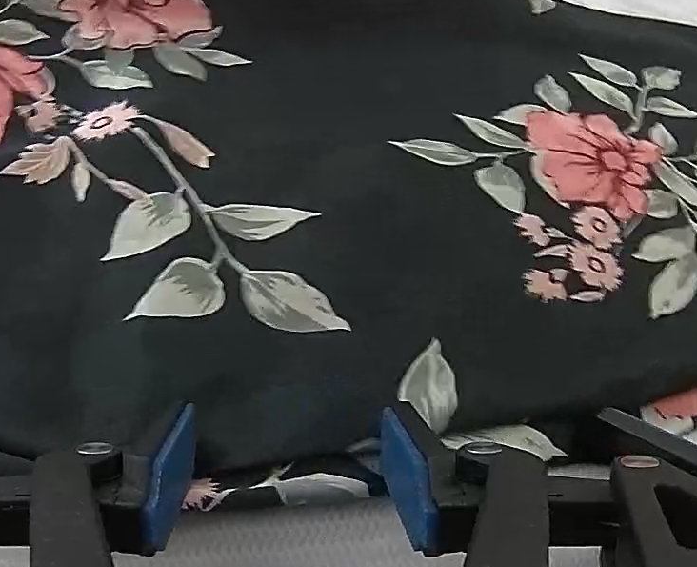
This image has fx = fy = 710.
[INFO] depth reading for the spot at 263,10: 0.30 m.
[INFO] the spot at 368,558 or the spot at 157,208 nearer camera: The spot at 368,558.
[INFO] line length the spot at 121,115 to the spot at 368,558: 0.18 m.
